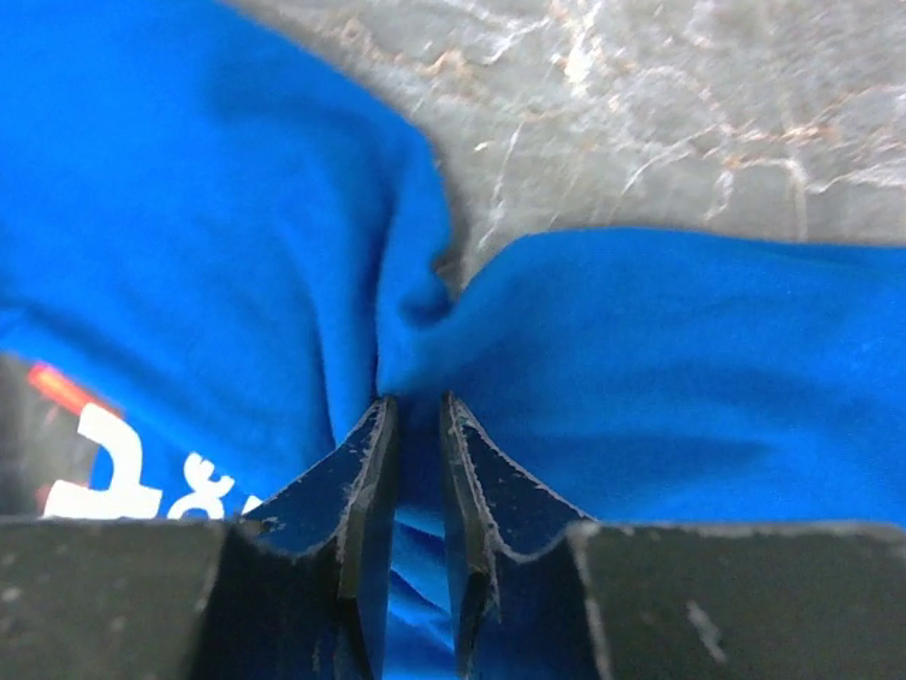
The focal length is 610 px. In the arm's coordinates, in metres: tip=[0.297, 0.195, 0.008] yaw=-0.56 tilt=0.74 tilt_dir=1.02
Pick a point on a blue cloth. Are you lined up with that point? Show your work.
Blue cloth: pixel (132, 199)
Where the gripper would land if lowered straight down: (416, 411)
Offset right in the picture ≈ -0.066 m
Offset up in the picture ≈ 0.051 m
Picture right, in the arm's axes = (cos(yaw), sin(yaw)) = (cos(-0.56), sin(-0.56)) = (0.847, -0.531)
Picture up, in the arm's axes = (-sin(yaw), cos(yaw)) = (0.531, 0.847)
Move = offset right × picture right + offset up × picture up = -0.066 × (0.847, -0.531) + 0.051 × (0.531, 0.847) = (-0.029, 0.078) m
Target = tip + move = (0.297, 0.195) + (-0.029, 0.078) = (0.268, 0.273) m
Length of the move = √((-0.029)² + 0.078²) = 0.083 m
Lined up (within 0.02 m)? 0.083 ≥ 0.02, so no
